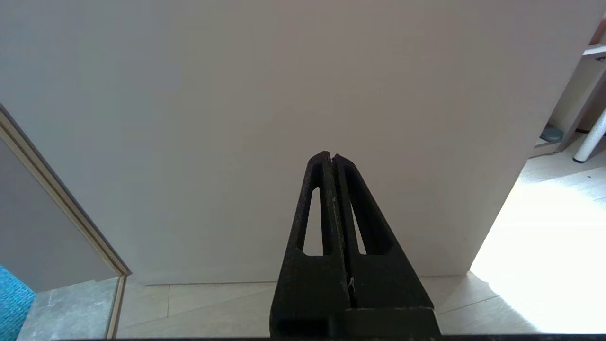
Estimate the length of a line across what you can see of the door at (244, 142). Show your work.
Real span ~ 91.5 cm
Edge pixels: (33, 142), (533, 142)
Span in pixels = 533 - 33 = 500 px
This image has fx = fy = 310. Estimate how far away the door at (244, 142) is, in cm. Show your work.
Distance from the camera = focal length * real span / span in pixels = 310 * 91.5 / 500 = 56.7 cm
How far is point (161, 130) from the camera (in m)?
0.536
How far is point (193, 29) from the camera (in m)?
0.425
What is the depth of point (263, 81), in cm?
47.8
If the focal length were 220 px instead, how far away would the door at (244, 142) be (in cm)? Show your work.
Distance from the camera = focal length * real span / span in pixels = 220 * 91.5 / 500 = 40.3 cm
